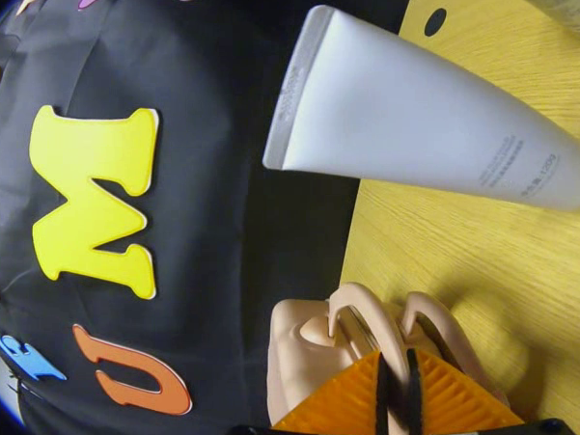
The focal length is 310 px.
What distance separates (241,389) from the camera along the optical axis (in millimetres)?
564

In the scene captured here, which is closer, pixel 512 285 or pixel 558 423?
pixel 558 423

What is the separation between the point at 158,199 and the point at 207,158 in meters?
0.102

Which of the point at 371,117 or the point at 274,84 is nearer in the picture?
the point at 371,117

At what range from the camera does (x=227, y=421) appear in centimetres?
59.6

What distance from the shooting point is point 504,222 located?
0.189 m

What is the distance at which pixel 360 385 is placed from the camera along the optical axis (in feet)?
0.333

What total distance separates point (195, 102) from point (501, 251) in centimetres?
43.2

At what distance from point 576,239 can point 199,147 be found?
44.9 cm

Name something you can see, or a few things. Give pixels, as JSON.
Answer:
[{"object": "pink suitcase", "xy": [301, 342]}]

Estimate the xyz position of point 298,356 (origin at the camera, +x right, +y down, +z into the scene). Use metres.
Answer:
(-0.001, 0.094, 0.171)

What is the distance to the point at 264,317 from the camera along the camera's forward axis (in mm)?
510

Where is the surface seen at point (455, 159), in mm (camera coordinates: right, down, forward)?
(51, -22, 85)

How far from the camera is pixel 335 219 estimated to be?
477 mm

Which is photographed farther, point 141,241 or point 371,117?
point 141,241

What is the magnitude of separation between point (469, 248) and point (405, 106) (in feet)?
0.657

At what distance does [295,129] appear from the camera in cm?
8.4

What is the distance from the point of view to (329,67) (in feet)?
0.236
